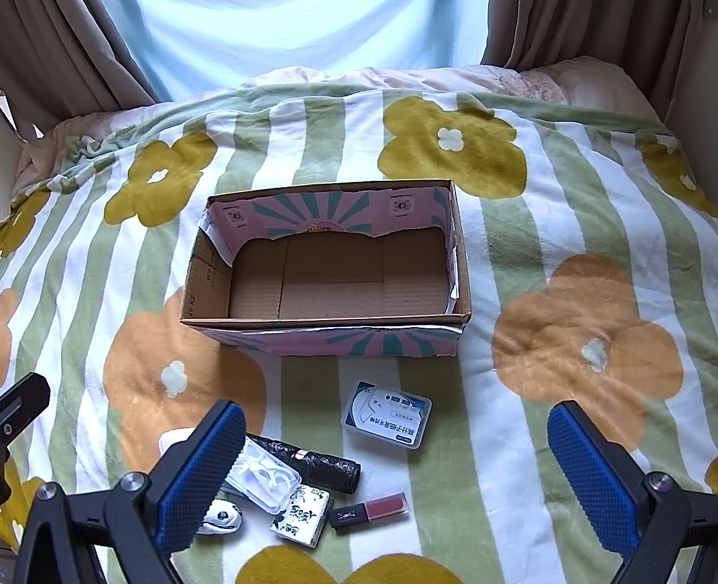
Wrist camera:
| closer: the spot at x=645, y=102 or the spot at x=493, y=250 | The spot at x=493, y=250. |
| closer: the spot at x=272, y=343 or the spot at x=271, y=108 | The spot at x=272, y=343. |
| the spot at x=140, y=350 observed depth | 45.3 cm. |
| the spot at x=565, y=268 depth (from camera) | 42.3 cm. |
| the spot at x=565, y=268 to the spot at x=272, y=343 straight line | 38.9 cm. |
| depth of the spot at x=294, y=412 | 40.2 cm. |
| direct distance the spot at x=140, y=350–the spot at x=493, y=250 | 52.1 cm. |
| Euclidean distance the spot at x=271, y=108 to the spot at x=645, y=102 | 85.0 cm. |
